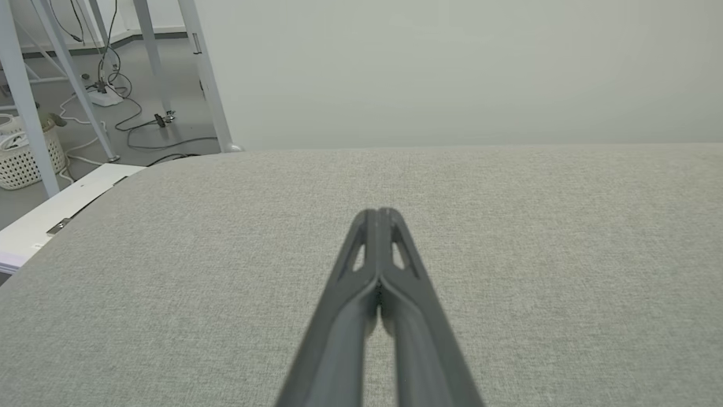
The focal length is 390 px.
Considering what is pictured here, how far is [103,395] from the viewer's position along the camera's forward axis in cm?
22.9

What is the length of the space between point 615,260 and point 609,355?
84mm

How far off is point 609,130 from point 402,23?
1.301ft

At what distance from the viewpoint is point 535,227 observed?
0.314 m

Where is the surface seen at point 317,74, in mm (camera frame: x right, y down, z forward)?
(-77, -224, 657)

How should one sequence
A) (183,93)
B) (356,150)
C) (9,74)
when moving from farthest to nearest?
(183,93) → (9,74) → (356,150)

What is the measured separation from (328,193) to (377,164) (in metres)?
0.078

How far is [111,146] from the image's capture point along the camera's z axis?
129.4 centimetres

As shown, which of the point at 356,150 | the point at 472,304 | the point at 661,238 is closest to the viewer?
the point at 472,304

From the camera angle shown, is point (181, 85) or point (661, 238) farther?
point (181, 85)

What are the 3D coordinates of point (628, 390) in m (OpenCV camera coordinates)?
(0.147, 0.103, 0.207)

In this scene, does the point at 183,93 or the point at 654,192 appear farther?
the point at 183,93

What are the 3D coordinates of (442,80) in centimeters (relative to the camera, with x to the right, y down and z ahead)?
(13.5, -20.6, 63.5)

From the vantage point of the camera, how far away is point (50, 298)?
30.2 cm

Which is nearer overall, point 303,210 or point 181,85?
point 303,210

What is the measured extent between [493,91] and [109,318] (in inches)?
23.75

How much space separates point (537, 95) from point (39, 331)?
0.690 m

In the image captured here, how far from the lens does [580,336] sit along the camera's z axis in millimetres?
234

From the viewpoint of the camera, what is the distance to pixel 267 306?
0.891ft

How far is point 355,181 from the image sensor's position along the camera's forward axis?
397mm

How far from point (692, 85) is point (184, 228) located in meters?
0.756

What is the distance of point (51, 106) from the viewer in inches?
72.32

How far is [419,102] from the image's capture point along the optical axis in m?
0.662
